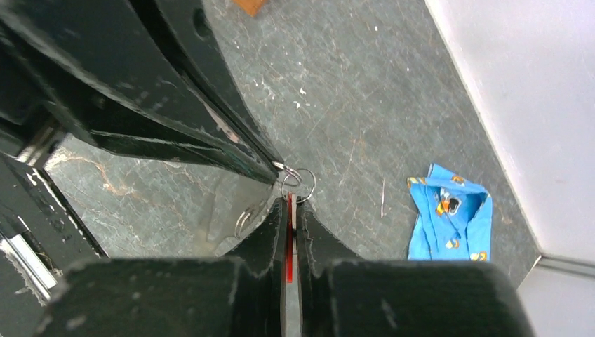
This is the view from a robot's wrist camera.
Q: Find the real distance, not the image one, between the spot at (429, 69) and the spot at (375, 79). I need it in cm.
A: 14.1 cm
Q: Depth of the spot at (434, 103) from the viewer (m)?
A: 0.599 m
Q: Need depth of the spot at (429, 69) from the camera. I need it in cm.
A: 60.1 cm
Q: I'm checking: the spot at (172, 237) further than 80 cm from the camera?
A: no
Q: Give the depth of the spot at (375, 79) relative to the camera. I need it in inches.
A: 21.5 in
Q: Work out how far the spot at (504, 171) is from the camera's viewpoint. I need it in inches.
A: 26.5 in
